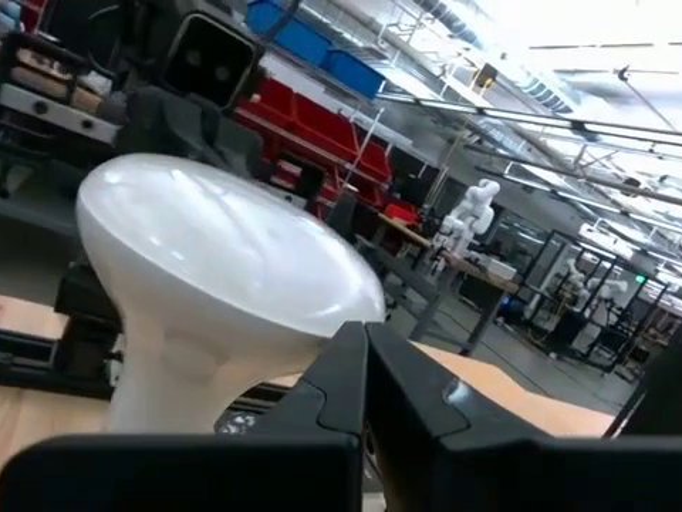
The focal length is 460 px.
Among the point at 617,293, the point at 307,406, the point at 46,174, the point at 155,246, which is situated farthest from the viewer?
the point at 617,293

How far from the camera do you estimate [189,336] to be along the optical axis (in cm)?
11.1

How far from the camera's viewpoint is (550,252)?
5.601 m

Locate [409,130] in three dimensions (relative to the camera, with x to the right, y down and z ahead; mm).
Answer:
(753, -1387, 5121)

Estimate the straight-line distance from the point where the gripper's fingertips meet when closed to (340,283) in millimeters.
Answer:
23

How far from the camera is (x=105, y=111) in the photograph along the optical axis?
230 mm

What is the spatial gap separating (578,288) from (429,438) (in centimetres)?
621.1

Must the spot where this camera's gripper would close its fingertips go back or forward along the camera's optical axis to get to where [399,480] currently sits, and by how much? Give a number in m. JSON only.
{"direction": "back", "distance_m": 0.035}

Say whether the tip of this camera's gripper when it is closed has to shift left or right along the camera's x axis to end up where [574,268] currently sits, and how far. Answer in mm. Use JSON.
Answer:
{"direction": "right", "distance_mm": 2765}

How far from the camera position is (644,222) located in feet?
17.900

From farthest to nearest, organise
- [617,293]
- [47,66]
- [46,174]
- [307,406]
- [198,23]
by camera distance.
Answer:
[617,293], [46,174], [198,23], [47,66], [307,406]

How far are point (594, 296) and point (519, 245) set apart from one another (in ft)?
3.461

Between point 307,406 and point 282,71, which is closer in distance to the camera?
point 307,406

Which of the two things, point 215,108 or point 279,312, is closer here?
point 279,312

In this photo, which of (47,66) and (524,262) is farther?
(524,262)

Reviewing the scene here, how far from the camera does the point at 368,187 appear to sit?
3.796 m

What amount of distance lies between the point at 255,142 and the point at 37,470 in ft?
0.875

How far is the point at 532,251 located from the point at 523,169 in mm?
969

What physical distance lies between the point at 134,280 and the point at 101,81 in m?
0.186

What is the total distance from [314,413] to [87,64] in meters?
0.239

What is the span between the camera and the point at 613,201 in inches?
217.03

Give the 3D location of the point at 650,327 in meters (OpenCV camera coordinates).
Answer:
(3.559, 0.829, 5.440)

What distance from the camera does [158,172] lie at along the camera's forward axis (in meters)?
0.126

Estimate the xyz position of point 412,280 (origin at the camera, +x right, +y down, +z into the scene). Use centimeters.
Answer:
(57.3, 20.1, 374.9)

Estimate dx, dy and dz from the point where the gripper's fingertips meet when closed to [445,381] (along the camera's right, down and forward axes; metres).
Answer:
(0.012, 0.001, -0.035)

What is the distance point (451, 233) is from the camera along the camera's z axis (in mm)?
3422

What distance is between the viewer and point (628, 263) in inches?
216.76
